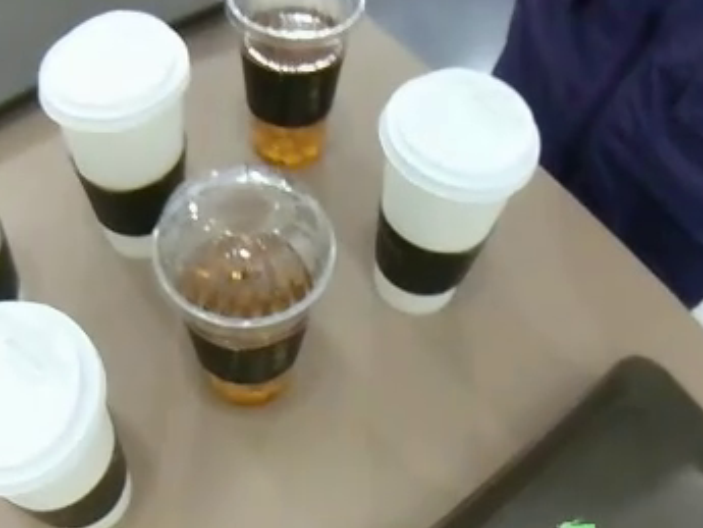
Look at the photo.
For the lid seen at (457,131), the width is 9 centimetres.
